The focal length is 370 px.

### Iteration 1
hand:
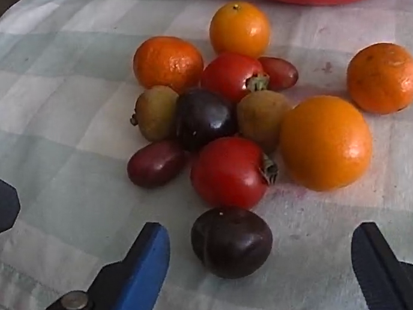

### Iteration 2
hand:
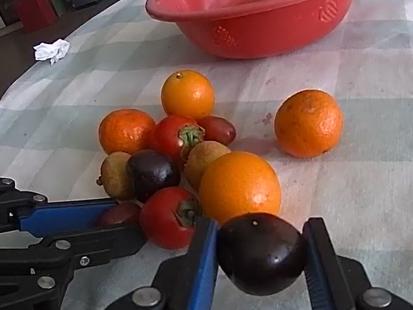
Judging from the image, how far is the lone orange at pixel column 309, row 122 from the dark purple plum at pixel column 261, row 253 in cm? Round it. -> 9
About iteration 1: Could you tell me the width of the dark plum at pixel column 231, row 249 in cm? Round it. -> 3
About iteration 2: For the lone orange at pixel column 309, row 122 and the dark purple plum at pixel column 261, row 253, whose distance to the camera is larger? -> lone orange
